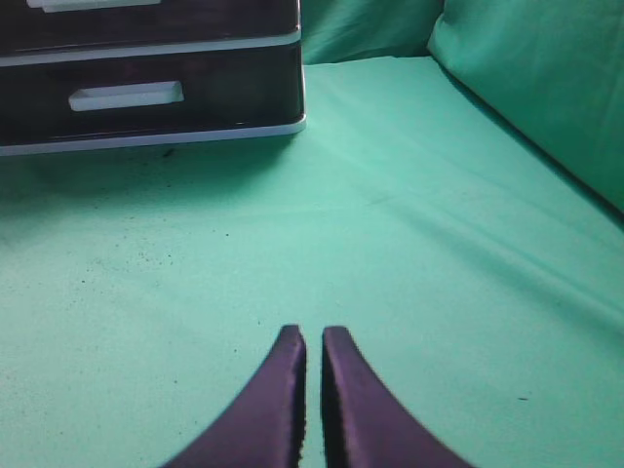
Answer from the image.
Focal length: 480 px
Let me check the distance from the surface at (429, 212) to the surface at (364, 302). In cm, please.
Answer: Approximately 10.9 cm.
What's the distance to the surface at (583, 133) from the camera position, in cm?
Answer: Approximately 37.2 cm.
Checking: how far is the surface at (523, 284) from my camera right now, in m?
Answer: Approximately 0.318 m.
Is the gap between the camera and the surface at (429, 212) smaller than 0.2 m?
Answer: No.
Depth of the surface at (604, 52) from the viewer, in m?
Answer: Approximately 0.336 m.
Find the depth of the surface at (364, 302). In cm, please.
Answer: Approximately 31.4 cm.
